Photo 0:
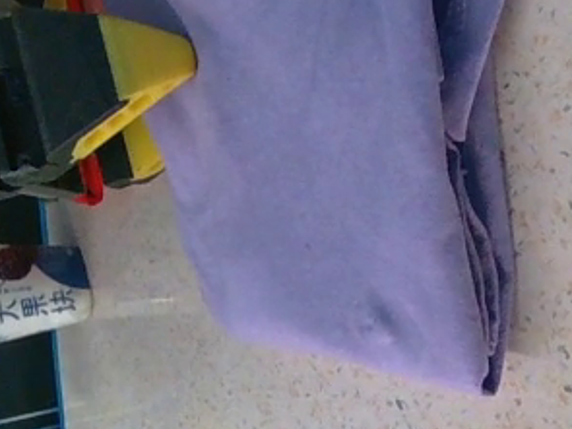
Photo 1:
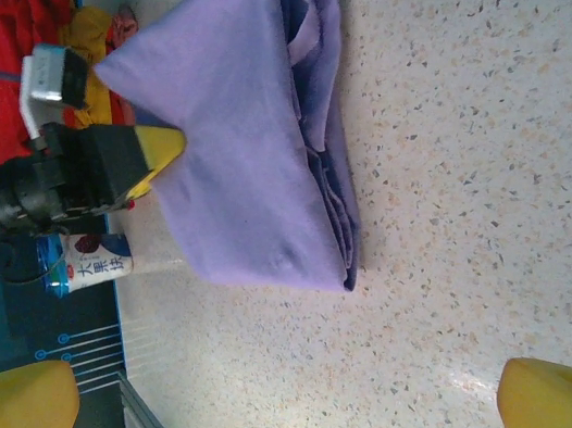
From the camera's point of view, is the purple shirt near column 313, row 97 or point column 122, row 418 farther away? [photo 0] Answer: Point column 122, row 418.
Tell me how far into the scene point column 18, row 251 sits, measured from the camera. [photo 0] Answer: 609 mm.
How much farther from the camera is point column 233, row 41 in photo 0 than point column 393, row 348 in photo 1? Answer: 78 mm.
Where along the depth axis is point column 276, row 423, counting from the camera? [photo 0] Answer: 365 mm.
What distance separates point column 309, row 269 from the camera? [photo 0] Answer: 270 mm.
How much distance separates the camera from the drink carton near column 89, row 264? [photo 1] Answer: 575 mm.
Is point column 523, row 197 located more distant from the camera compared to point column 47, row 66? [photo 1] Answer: No.
